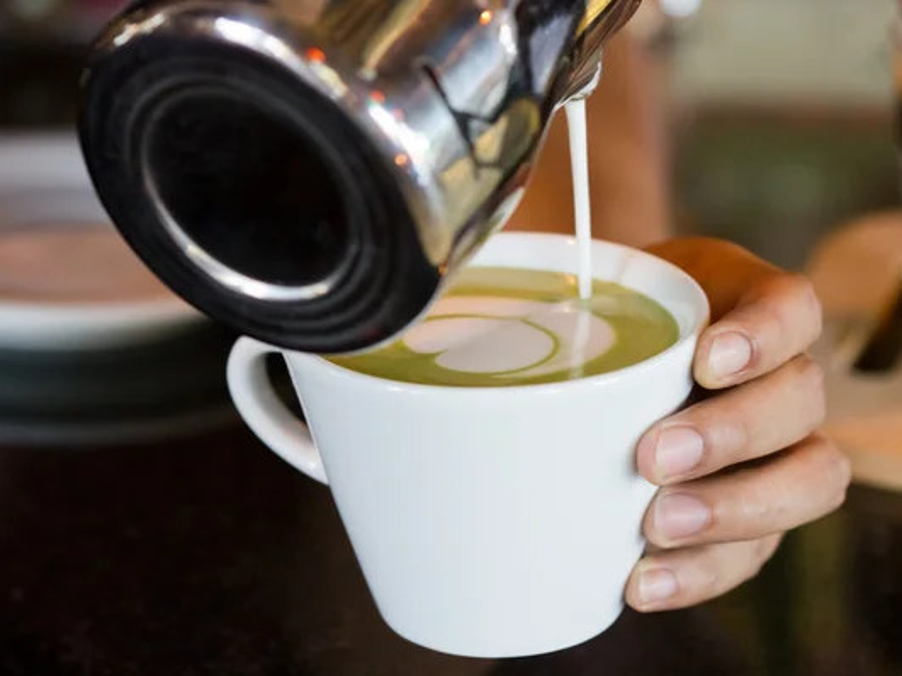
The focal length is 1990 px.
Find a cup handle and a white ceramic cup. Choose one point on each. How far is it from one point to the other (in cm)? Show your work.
Cup handle: at (269, 408), depth ≈ 45.0 cm
White ceramic cup: at (490, 474), depth ≈ 39.8 cm
Offset in the image plane ≈ 5.2 cm
Depth offset = 45.0 − 39.8 = 5.2 cm
Distance = √(offset in the image plane² + depth offset²) = √(5.2² + 5.2²) = 7.4 cm
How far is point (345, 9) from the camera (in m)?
0.338
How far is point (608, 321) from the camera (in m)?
0.445
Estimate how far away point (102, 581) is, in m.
0.490
